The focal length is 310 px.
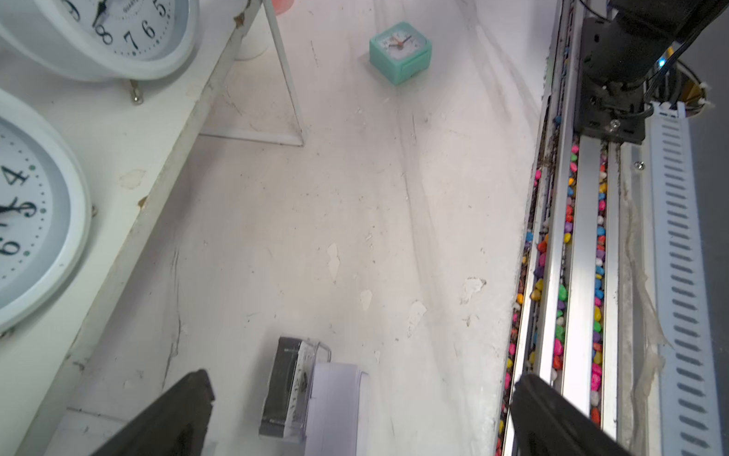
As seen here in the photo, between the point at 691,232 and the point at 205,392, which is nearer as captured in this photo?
the point at 205,392

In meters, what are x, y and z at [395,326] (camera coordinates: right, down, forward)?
(0.027, 0.081, 0.279)

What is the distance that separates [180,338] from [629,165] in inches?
18.94

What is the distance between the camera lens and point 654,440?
23.7 cm

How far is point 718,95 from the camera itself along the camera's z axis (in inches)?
14.53

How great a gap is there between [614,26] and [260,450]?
50.1 cm

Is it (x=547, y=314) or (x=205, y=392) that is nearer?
(x=205, y=392)

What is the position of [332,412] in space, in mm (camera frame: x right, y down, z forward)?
(-20, 108, 201)

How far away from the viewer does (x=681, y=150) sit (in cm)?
34.0

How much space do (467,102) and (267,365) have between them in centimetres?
35.2

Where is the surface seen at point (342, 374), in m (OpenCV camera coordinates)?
(-0.014, 0.090, 0.209)

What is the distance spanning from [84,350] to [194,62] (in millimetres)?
151

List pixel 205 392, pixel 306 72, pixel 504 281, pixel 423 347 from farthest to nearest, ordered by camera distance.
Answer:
pixel 306 72 → pixel 504 281 → pixel 423 347 → pixel 205 392

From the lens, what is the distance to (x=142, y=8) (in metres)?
0.155

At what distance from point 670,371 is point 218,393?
36.9 cm

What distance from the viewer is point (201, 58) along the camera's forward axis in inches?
7.30

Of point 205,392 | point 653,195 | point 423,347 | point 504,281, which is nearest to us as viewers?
point 205,392

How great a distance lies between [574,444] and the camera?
0.072 m

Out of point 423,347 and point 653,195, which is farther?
point 653,195

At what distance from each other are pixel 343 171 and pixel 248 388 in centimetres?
21.5

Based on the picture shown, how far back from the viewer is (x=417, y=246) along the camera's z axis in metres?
0.309

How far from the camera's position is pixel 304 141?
36.0cm

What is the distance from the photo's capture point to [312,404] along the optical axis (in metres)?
0.203
